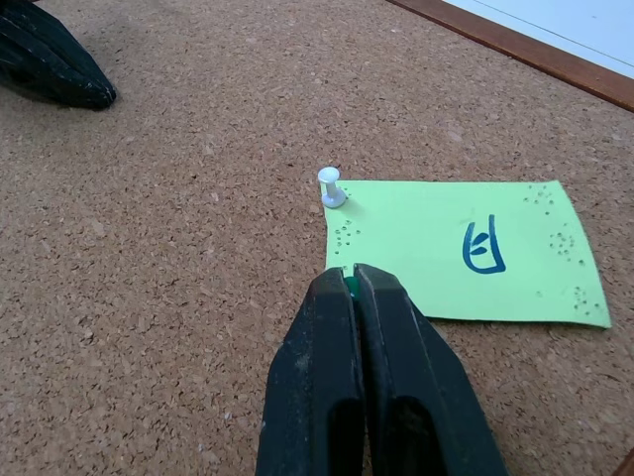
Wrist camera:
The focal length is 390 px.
Suppose the white pushpin is to be moved into the green note's column of the photo. Is the needed shift toward the left? No
Looking from the camera, where would a wedge on the white pushpin stop it from drifting sideways into the green note, left or right? Right
